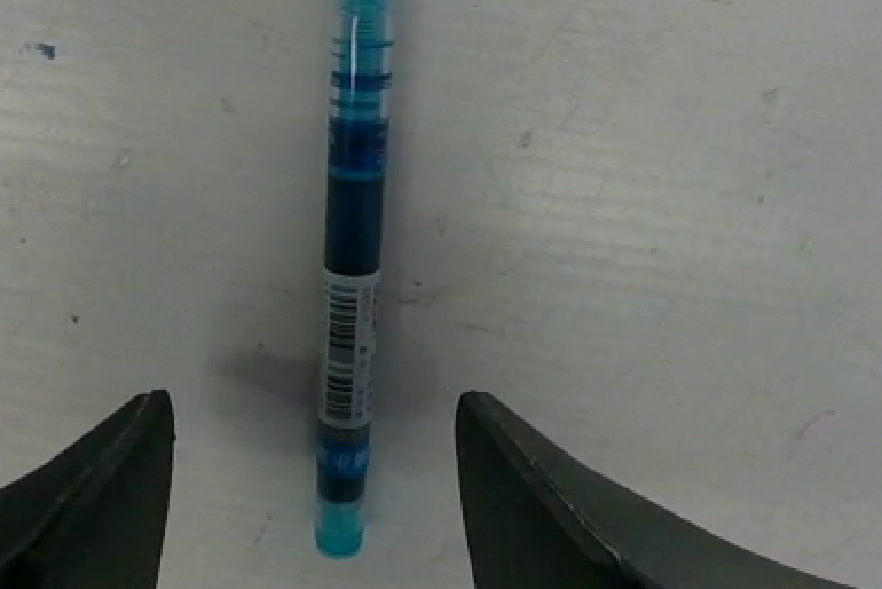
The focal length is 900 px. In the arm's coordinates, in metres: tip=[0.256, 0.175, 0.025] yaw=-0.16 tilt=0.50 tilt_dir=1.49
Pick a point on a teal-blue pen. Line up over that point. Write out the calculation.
Teal-blue pen: at (349, 271)
Going straight down, the gripper lands at: (314, 349)
Offset right in the image ≈ 0.006 m
Offset up in the image ≈ 0.015 m
Image right, in the arm's axes = (cos(yaw), sin(yaw)) = (cos(-0.16), sin(-0.16)) = (0.987, -0.159)
Image up, in the arm's axes = (-sin(yaw), cos(yaw)) = (0.159, 0.987)
Move = offset right × image right + offset up × image up = 0.006 × (0.987, -0.159) + 0.015 × (0.159, 0.987) = (0.008, 0.014) m
Target = tip + move = (0.256, 0.175) + (0.008, 0.014) = (0.264, 0.189) m
Distance to move = √(0.008² + 0.014²) = 0.016 m
Lined up to begin with (within 0.02 m)? 0.016 < 0.02, so yes
